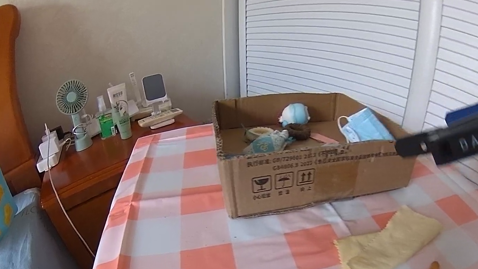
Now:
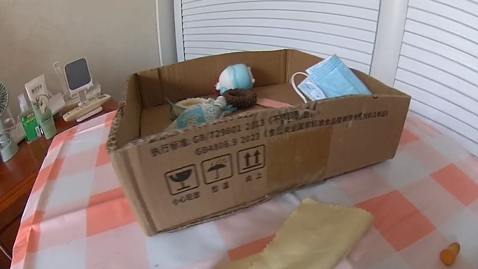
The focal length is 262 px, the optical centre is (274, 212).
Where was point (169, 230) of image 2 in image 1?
[245, 217]
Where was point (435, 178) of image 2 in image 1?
[438, 204]
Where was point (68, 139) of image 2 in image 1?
[153, 143]
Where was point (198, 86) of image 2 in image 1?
[265, 117]
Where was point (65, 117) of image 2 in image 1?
[141, 123]
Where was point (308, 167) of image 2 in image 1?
[342, 186]
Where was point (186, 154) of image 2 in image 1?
[267, 169]
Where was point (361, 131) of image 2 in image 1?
[381, 165]
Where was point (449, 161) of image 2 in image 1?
[455, 192]
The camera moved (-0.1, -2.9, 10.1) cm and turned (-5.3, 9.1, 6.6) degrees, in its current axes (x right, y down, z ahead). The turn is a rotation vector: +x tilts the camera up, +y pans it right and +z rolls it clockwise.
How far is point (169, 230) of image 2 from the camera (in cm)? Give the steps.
Same point in image 1: (245, 217)
Lens distortion: too large to triangulate
Depth: about 18.3 cm
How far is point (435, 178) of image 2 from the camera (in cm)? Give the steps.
Same point in image 1: (438, 204)
Lens distortion: too large to triangulate
Depth: about 24.4 cm
